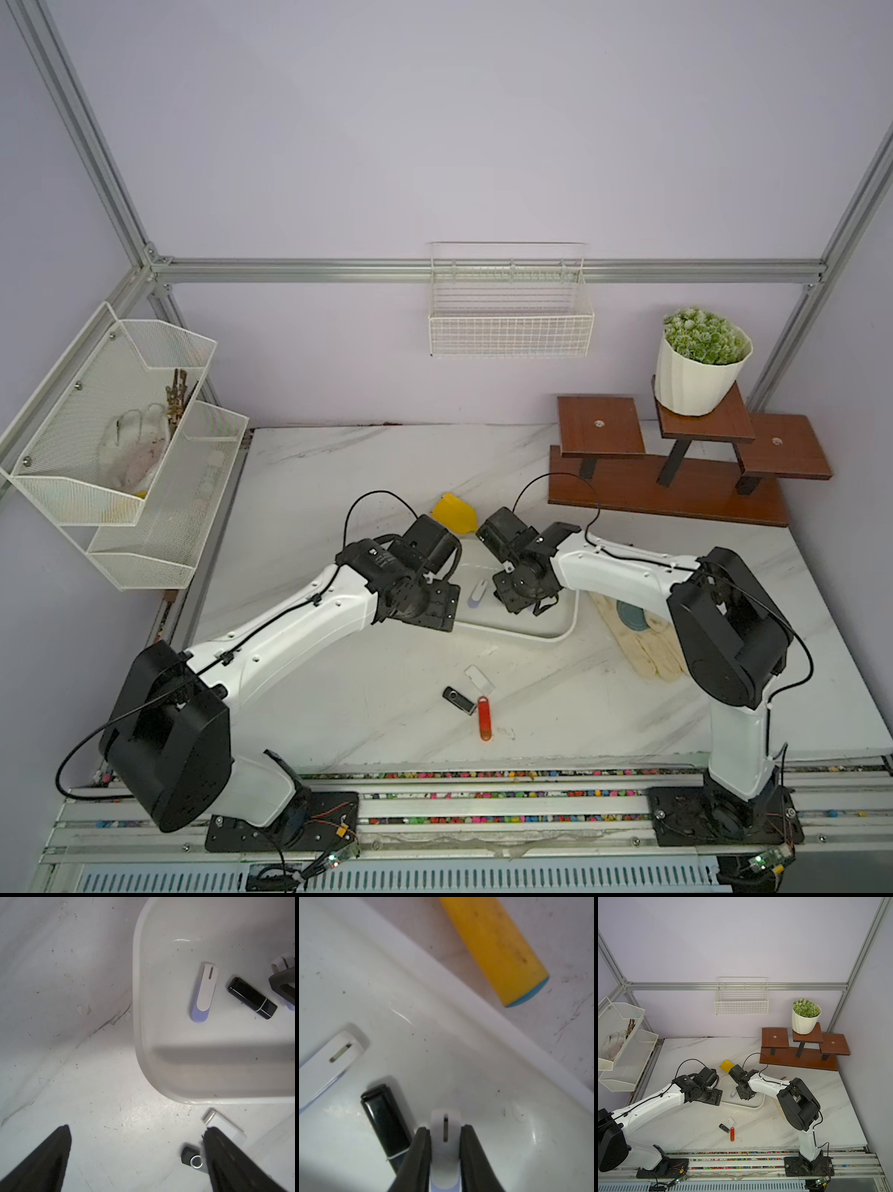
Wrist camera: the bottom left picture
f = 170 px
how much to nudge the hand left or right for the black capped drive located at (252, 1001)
right by 12.3cm
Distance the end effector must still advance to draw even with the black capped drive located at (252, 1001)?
11.8cm
